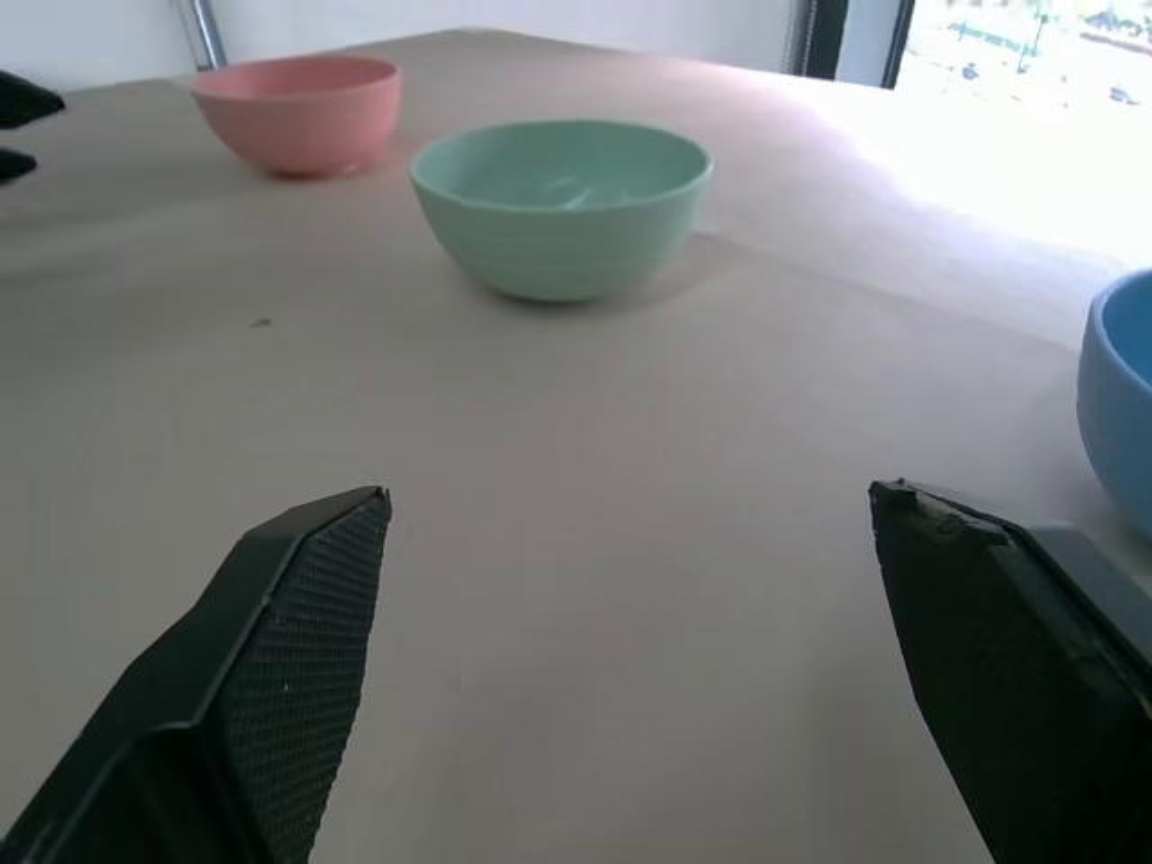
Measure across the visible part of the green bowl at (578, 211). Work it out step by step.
Actual span: about 11.0 cm
Edges: (423, 211), (697, 211)
Apparent span = 697 - 423 = 274 px
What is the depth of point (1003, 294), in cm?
31.9
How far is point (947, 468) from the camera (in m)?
0.225
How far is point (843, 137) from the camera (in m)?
0.520
